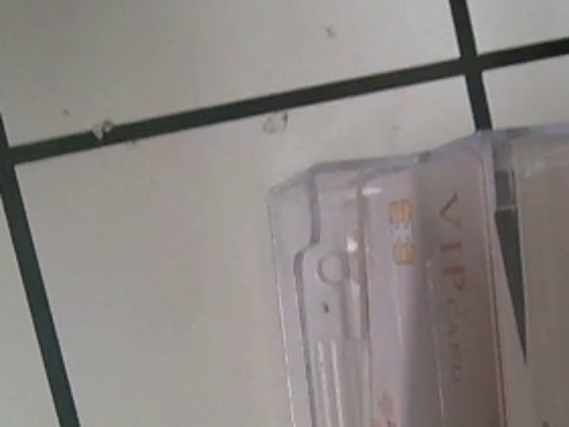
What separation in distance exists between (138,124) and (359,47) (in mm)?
49

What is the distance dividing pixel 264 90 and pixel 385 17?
0.031 m

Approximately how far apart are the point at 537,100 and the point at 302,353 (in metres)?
0.076

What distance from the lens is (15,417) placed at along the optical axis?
0.543 feet

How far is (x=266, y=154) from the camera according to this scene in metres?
0.173

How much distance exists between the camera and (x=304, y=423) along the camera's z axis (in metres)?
0.168

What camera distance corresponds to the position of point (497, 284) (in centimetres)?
16.8

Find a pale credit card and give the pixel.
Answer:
(440, 415)

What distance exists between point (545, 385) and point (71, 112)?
11.5 cm

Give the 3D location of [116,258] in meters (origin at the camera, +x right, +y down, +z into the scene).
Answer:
(-0.035, 0.010, 0.169)

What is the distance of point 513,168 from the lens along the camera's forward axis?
0.174 metres

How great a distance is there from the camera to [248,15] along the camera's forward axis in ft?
0.573

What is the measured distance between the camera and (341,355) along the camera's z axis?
168 mm

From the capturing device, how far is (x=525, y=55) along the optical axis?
17.8 cm

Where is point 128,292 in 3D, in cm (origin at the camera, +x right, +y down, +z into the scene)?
(-3.2, 1.7, 16.9)
